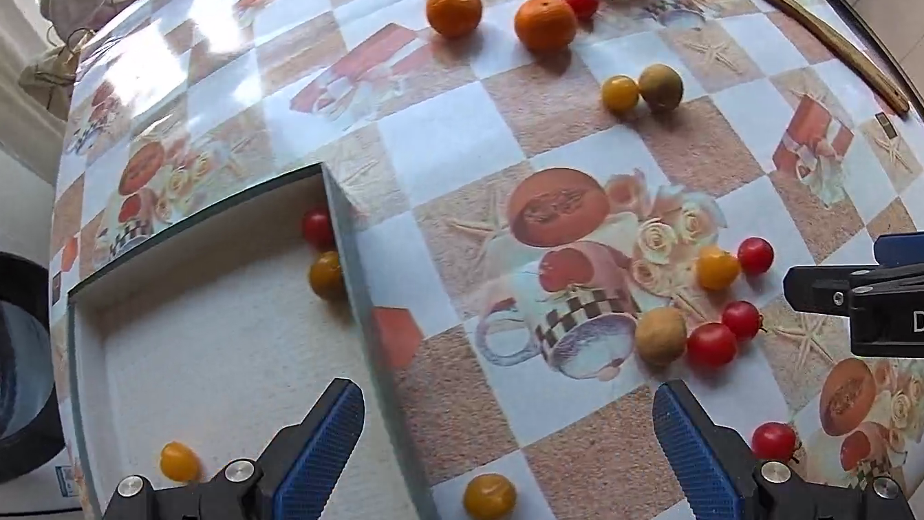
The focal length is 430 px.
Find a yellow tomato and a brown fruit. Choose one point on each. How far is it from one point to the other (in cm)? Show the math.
Yellow tomato: pixel (490, 496), depth ≈ 15.7 cm
Brown fruit: pixel (660, 336), depth ≈ 17.6 cm
Gap in the image plane ≈ 9.8 cm
Depth gap = 17.6 - 15.7 = 1.9 cm
Distance = √(gap in the image plane² + depth gap²) = √(9.8² + 1.9²) = 10.0 cm
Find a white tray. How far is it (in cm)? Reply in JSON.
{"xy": [228, 348], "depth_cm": 18.5}
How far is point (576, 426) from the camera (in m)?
0.183
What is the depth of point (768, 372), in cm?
18.8
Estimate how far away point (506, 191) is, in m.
0.215
